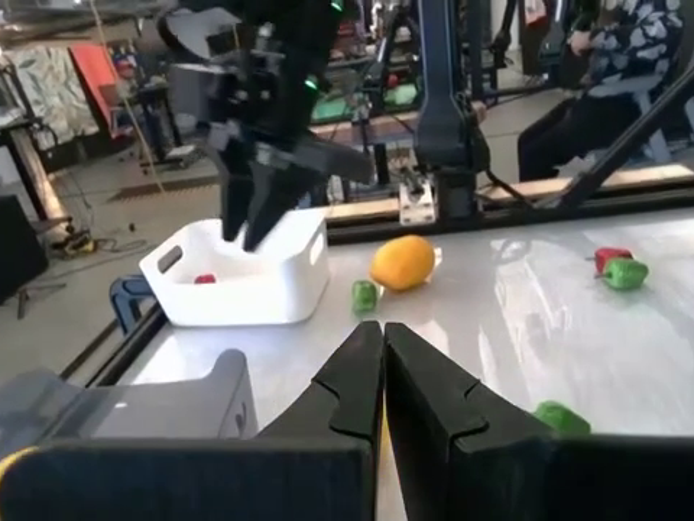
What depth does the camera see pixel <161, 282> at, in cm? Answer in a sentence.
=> The camera is separated from pixel <161, 282> by 50.9 centimetres.
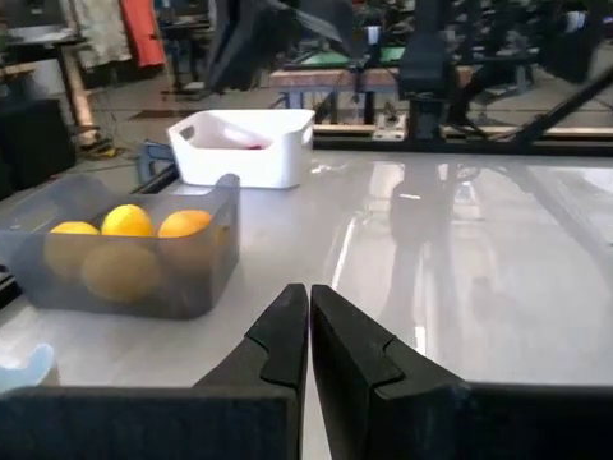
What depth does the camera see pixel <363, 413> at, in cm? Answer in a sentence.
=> The camera is separated from pixel <363, 413> by 6.3 centimetres.
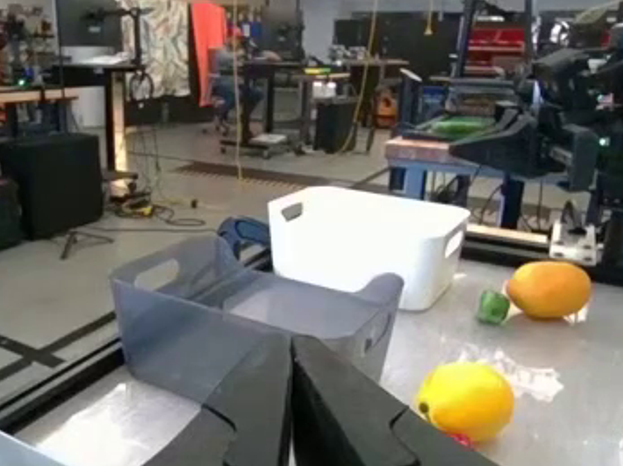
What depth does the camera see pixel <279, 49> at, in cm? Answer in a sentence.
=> The camera is separated from pixel <279, 49> by 499.0 centimetres.
